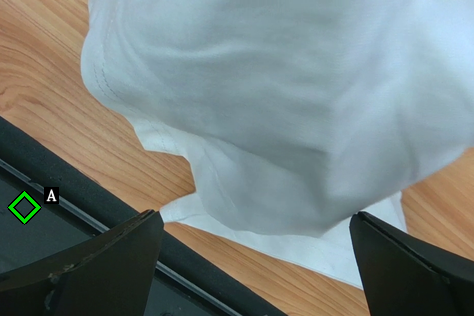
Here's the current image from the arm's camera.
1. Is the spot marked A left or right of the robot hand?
left
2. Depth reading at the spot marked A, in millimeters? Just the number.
191
